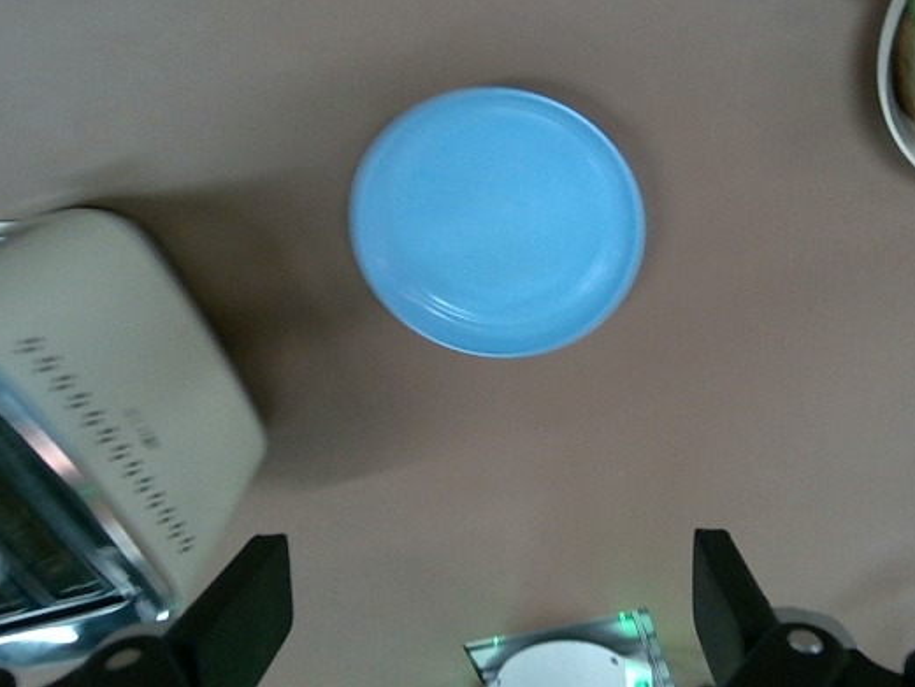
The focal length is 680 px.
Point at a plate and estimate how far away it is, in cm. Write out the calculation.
Position in the image: (496, 208)
Edges: (350, 222), (643, 222)
Apparent size = 643 − 350 = 293 px
True size ≈ 20.2 cm
Depth = focal length × true size / apparent size = 680 × 20.2 / 293 = 46.9 cm
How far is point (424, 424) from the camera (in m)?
0.574
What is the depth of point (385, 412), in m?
0.568
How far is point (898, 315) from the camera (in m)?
0.526
